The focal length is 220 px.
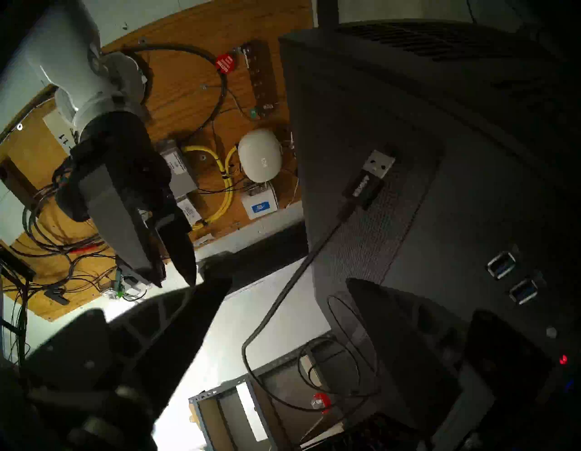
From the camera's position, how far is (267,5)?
2.371ft

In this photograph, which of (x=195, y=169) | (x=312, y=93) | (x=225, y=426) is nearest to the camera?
(x=312, y=93)

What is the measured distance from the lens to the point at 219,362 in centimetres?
152.3

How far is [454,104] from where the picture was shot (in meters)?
0.066

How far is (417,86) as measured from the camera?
75 millimetres

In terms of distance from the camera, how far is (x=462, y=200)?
0.079m

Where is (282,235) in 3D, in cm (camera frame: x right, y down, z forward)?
(-5.1, 9.4, 180.1)

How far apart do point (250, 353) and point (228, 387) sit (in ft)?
1.219

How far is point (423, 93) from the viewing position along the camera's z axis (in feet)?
0.244

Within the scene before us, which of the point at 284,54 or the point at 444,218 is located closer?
the point at 444,218

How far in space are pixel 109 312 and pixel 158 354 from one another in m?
2.160

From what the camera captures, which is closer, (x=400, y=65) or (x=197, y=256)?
(x=400, y=65)

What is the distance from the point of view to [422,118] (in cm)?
8.0

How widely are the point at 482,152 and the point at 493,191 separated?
1.4 centimetres

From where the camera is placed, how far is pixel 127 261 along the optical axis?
0.435 feet

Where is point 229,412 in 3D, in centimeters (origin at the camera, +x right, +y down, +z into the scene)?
(-40.2, 126.8, 129.1)

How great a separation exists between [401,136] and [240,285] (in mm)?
1711

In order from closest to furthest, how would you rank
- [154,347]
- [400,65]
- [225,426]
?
[154,347] → [400,65] → [225,426]

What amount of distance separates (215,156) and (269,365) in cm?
120.6

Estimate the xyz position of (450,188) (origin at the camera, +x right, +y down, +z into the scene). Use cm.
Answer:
(6.5, -1.4, 8.2)

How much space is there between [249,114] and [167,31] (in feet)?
1.580

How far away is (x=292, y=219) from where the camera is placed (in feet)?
6.028
